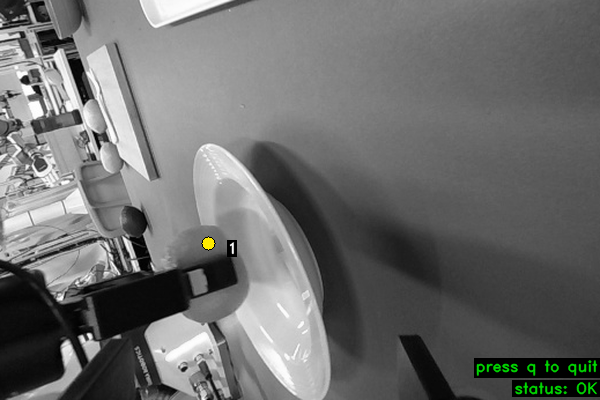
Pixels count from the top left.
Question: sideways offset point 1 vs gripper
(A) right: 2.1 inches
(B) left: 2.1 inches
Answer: B

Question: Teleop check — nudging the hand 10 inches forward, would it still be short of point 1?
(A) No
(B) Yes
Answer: A

